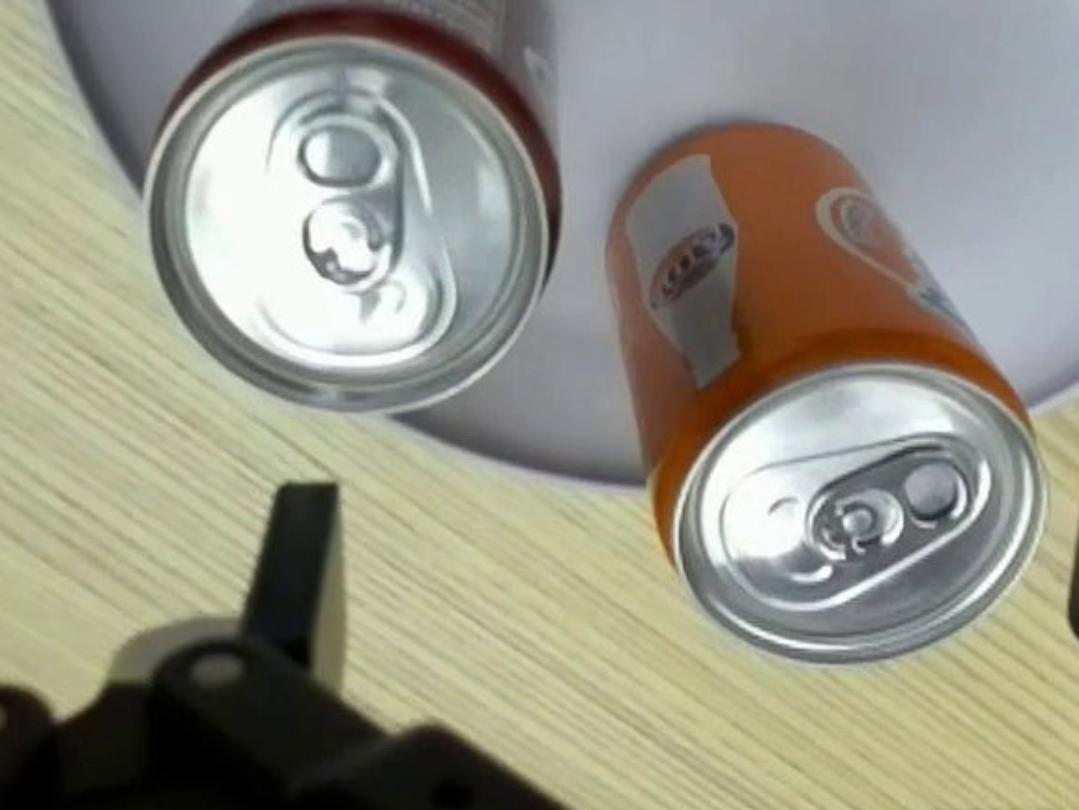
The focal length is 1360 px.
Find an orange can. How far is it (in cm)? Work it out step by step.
Location: (786, 257)
Endpoints: (651, 504), (941, 293)
Apparent size = √((941 - 651)² + (504 - 293)²) = 359 px
Actual size ≈ 5.5 cm
Distance from the camera = focal length · actual size / apparent size = 1360 · 5.5 / 359 = 20.8 cm
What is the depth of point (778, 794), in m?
0.364
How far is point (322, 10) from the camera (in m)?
0.177
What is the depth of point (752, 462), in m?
0.197
